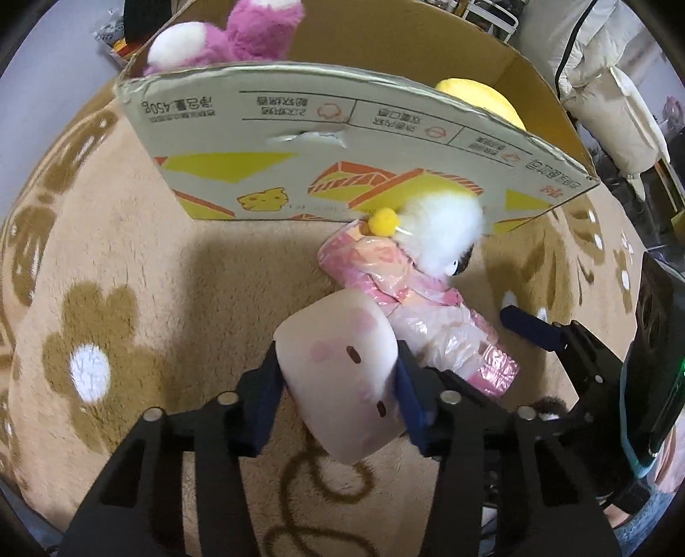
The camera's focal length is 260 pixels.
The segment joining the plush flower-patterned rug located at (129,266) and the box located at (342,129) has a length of 6.0 inches.
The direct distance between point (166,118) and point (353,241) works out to 4.2 inches.
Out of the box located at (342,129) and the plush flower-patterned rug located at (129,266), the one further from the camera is the plush flower-patterned rug.
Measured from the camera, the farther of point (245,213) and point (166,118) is point (245,213).
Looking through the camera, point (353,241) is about 5.5 inches away.
